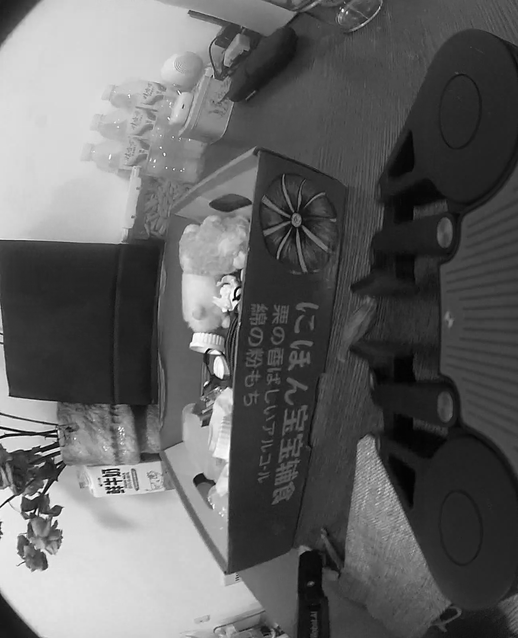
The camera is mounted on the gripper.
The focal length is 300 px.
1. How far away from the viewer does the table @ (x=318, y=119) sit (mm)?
roughly 210mm
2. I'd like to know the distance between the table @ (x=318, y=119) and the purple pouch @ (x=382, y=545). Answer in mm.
roughly 320mm
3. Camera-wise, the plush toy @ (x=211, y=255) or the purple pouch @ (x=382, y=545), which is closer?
the purple pouch
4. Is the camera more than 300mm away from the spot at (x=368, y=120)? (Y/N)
N
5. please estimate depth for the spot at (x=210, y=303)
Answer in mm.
roughly 301mm
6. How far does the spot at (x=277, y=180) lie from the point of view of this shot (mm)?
roughly 152mm
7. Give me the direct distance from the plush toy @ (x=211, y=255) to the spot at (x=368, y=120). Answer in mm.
roughly 176mm
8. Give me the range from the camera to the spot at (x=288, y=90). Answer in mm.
roughly 249mm
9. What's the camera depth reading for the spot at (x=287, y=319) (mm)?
roughly 171mm
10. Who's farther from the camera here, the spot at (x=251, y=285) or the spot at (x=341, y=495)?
the spot at (x=341, y=495)
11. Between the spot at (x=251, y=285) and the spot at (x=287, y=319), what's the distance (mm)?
roughly 32mm
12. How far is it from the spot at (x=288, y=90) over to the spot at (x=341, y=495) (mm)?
roughly 377mm
